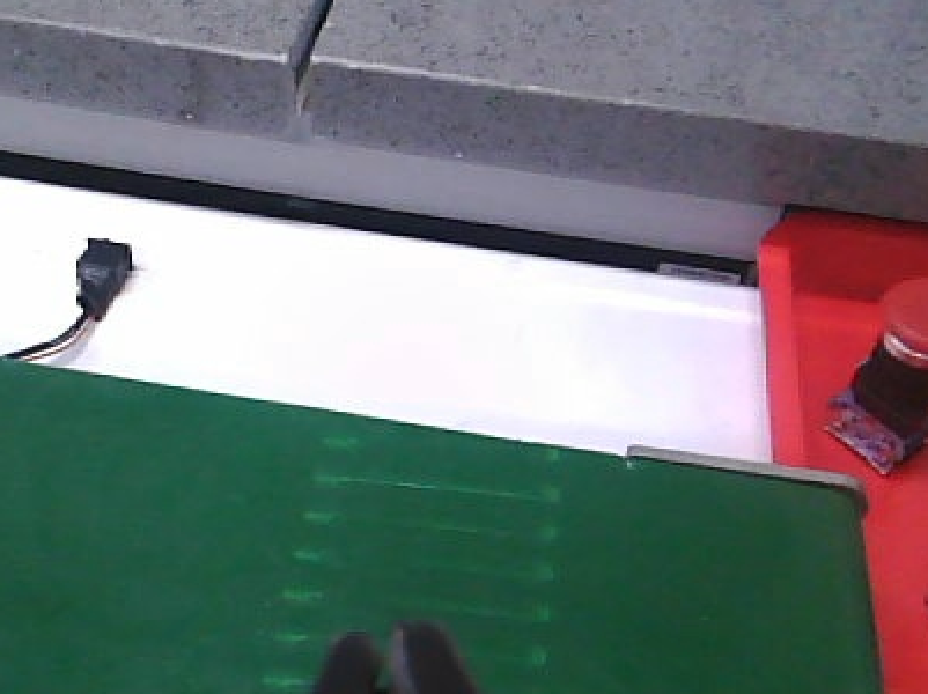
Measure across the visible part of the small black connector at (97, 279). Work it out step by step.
Physical size: about 3.4 cm
Endpoints: (83, 308), (115, 244)
Size in the image = sqrt((115 - 83)^2 + (308 - 244)^2) = 72 px
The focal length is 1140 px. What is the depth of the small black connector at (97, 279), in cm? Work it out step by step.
Depth = focal length * physical size / size in the image = 1140 * 3.4 / 72 = 53.8 cm
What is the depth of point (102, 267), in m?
0.52
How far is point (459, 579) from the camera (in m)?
0.35
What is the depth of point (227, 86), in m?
0.50
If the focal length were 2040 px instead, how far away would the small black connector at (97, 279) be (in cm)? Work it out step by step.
Depth = focal length * physical size / size in the image = 2040 * 3.4 / 72 = 96.3 cm
